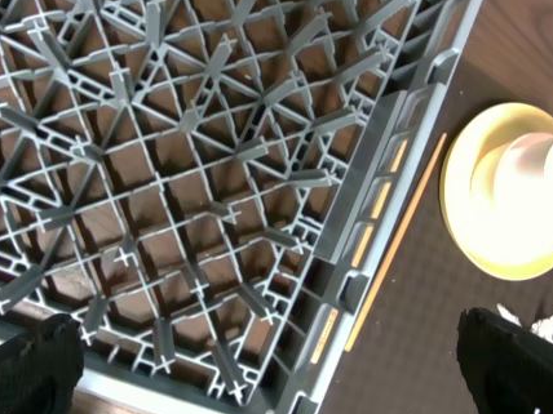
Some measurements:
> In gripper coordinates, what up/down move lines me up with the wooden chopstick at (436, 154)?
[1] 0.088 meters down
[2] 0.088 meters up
[1] 0.088 meters down
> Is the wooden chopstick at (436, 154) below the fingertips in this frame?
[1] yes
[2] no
[2] no
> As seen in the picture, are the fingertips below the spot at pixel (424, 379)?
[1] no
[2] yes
[1] no
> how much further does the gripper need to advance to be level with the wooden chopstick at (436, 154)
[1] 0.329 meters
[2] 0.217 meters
[1] 0.329 meters
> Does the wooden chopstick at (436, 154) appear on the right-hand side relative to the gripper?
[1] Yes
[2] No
[1] Yes
